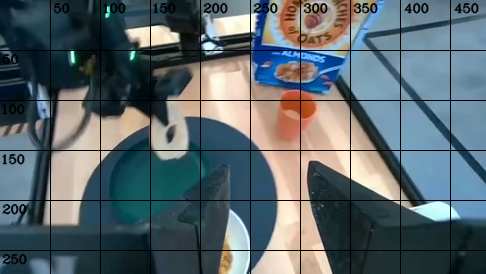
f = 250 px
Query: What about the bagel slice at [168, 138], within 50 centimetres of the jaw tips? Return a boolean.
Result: True
